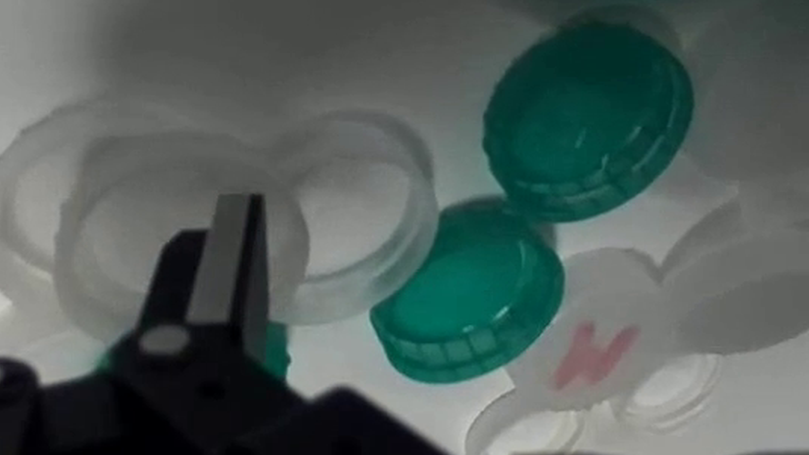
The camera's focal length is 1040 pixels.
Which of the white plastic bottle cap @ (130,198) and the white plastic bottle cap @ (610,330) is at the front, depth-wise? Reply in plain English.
Going with the white plastic bottle cap @ (130,198).
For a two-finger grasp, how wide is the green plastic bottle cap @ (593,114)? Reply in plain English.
I'd estimate 41 millimeters.
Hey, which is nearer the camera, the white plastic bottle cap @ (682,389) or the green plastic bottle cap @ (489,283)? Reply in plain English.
That would be the green plastic bottle cap.
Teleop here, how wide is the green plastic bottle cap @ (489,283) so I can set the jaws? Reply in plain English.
Just about 41 millimeters.
